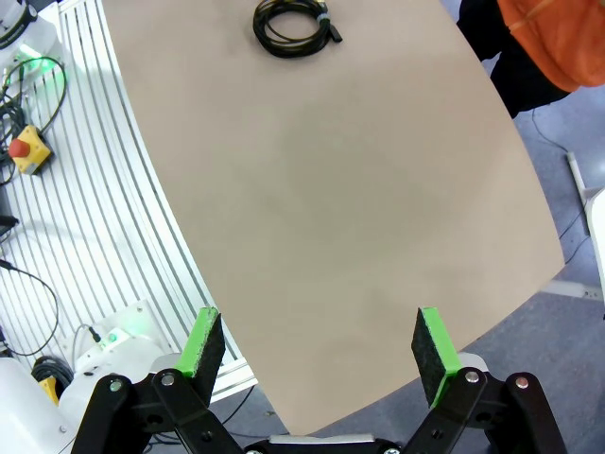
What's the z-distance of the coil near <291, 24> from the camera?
I'd estimate 0.497 metres.

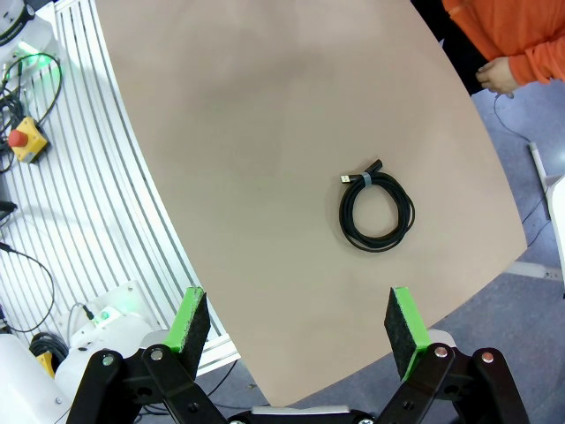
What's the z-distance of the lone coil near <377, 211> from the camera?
I'd estimate 0.503 metres.

